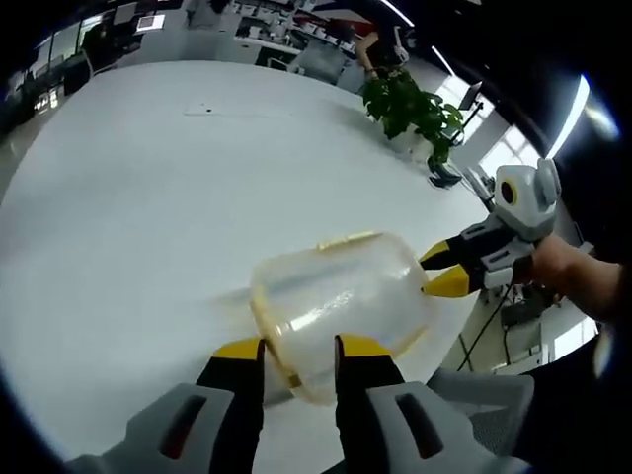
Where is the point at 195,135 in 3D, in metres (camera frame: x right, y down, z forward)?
(-0.193, -0.172, 0.279)

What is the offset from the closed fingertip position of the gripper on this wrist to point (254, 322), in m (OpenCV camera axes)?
(-0.050, 0.026, 0.054)

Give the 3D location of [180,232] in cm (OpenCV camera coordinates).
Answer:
(-13.8, -0.7, 19.1)

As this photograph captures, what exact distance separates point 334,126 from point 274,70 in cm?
56.0

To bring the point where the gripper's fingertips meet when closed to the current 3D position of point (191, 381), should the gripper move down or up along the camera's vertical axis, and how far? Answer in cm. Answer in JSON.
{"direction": "down", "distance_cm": 6.8}

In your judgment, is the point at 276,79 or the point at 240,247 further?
the point at 276,79

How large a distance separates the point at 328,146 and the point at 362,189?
0.129m

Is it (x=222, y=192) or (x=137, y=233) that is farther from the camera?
(x=222, y=192)

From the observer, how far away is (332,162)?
38.9cm

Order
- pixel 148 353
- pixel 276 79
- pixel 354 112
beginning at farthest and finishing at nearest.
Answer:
pixel 354 112, pixel 276 79, pixel 148 353

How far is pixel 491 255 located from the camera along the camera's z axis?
0.157 meters

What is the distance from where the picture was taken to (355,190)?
0.368m

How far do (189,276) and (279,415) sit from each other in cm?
15.5

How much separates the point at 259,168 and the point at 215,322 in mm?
222

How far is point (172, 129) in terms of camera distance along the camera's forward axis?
10.46 inches

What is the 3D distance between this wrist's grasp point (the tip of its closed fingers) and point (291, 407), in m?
0.105

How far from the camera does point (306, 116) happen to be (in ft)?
1.592

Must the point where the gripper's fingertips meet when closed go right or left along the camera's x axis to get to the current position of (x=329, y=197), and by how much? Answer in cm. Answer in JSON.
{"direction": "right", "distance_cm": 3.1}

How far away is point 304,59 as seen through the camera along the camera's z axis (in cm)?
170.6

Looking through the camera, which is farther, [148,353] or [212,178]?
[212,178]

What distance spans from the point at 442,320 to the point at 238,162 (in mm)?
418

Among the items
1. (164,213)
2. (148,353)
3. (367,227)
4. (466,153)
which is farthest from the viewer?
(466,153)

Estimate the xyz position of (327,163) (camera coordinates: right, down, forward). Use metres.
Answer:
(0.031, -0.145, 0.381)

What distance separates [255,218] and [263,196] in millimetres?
41

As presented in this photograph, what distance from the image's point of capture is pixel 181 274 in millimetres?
170

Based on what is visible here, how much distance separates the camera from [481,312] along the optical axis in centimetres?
178.3

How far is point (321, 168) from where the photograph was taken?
0.361 metres
